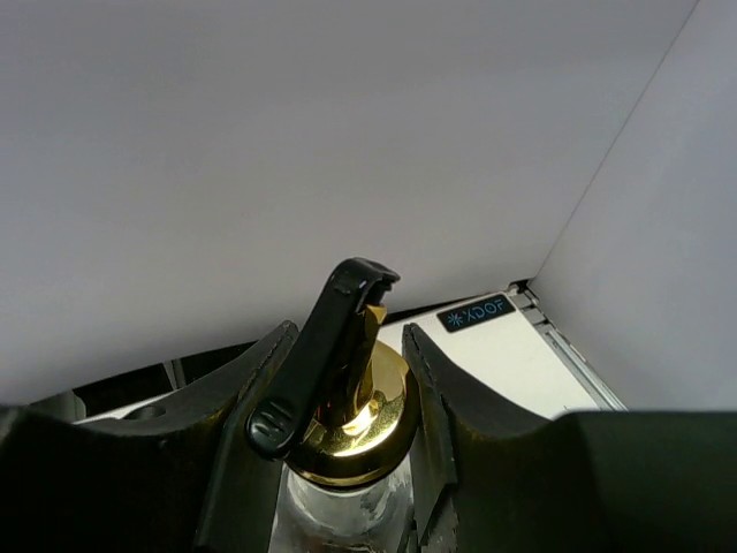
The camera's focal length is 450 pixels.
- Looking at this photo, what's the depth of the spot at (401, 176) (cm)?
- roughly 41.9 cm
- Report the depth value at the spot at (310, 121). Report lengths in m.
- roughly 0.342 m
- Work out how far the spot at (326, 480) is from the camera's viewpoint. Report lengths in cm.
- roughly 9.6 cm
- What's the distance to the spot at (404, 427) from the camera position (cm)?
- roughly 10.0 cm
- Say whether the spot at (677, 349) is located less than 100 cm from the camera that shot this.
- yes
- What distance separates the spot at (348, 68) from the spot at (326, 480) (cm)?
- roughly 29.9 cm
